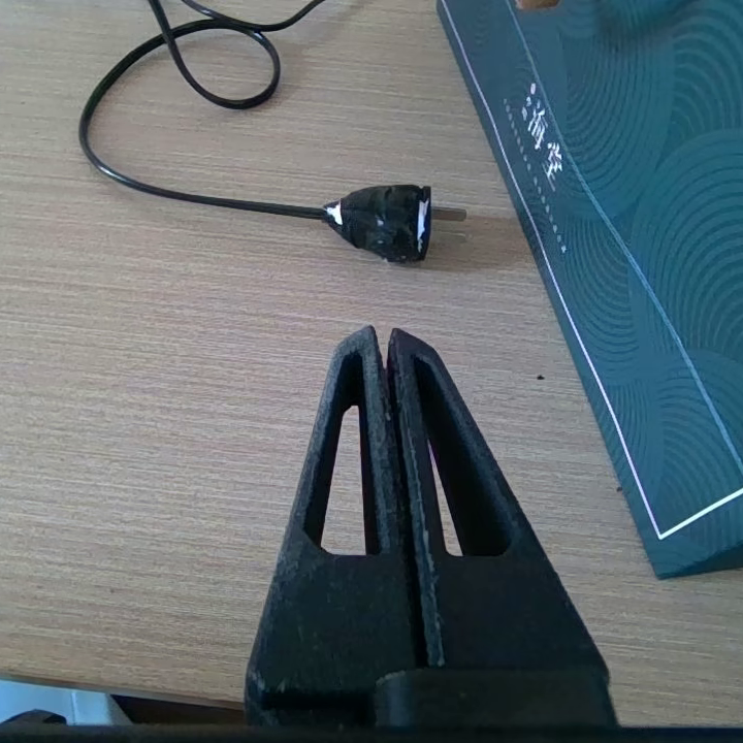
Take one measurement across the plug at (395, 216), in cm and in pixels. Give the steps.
Real size ≈ 3.0 cm
Edge pixels: (395, 185), (395, 262)
Size in pixels = 262 − 185 = 77 px
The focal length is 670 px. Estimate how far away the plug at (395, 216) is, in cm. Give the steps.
Depth = focal length × real size / size in pixels = 670 × 3.0 / 77 = 26.1 cm
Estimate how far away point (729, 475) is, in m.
0.176
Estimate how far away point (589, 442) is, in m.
0.240
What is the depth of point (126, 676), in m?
0.202
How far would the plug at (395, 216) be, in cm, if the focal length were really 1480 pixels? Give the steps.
Depth = focal length × real size / size in pixels = 1480 × 3.0 / 77 = 57.7 cm
